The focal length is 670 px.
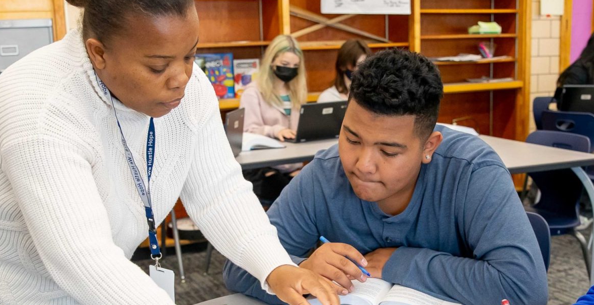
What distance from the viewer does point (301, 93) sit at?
13.2 feet

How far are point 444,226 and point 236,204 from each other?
43 centimetres

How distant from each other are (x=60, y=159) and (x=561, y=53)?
17.7 ft

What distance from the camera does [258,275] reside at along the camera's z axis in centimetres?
123

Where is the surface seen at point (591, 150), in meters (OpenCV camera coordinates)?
(1.44, -0.01, 3.15)

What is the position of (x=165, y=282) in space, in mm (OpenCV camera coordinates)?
(-255, 255, 1339)

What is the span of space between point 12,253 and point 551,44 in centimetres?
523

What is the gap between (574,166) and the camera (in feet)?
8.96

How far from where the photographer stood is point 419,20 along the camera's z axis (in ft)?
17.5

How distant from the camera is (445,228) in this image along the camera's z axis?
138 cm

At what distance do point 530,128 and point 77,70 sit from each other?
5153 mm

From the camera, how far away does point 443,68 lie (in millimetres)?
5571

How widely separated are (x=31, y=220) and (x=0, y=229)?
0.26 meters

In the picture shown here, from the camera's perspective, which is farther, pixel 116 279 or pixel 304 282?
pixel 304 282

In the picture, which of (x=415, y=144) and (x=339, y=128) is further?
(x=339, y=128)

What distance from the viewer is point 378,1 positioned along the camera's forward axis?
4.95 meters

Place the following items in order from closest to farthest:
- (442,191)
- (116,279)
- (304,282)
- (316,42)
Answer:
(116,279)
(304,282)
(442,191)
(316,42)

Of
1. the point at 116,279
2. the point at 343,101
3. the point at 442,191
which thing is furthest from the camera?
the point at 343,101

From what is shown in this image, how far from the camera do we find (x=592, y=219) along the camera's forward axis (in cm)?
397

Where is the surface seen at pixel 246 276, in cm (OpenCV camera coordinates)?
(-10, 25, 138)

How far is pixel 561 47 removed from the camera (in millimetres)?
5609

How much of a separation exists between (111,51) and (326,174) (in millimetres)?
599

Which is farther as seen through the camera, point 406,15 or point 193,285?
point 406,15
